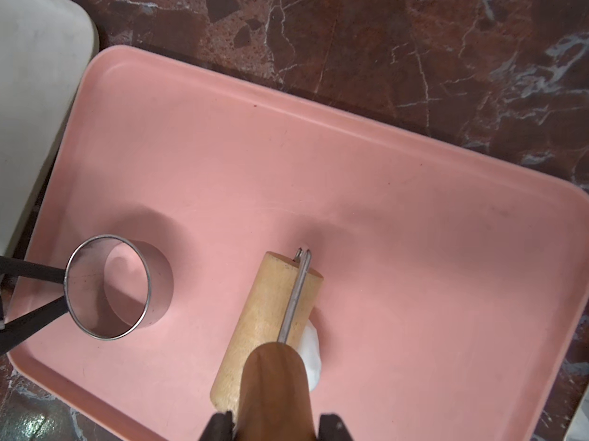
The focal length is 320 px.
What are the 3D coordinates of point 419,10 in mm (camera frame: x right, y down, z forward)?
(84, -134, 236)

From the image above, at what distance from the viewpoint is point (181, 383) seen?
9.17 inches

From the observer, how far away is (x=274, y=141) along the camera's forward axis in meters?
0.24

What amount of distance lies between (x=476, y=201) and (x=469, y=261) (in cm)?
3.7

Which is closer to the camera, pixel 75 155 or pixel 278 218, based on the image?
pixel 278 218

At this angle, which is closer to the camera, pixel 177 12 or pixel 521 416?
pixel 521 416

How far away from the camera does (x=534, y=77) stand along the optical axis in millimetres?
221

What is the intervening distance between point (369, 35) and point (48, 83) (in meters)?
0.27

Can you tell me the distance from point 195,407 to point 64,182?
0.671 ft

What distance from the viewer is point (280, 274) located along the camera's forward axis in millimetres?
177

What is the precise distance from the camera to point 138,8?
0.27 meters

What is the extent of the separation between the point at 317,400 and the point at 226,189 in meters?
0.16

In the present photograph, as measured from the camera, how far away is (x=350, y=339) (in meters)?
0.22

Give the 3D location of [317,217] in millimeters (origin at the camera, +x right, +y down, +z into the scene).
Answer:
(15, -1, 230)

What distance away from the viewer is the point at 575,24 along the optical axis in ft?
0.72

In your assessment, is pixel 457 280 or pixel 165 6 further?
pixel 165 6

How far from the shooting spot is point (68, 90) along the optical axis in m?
0.27

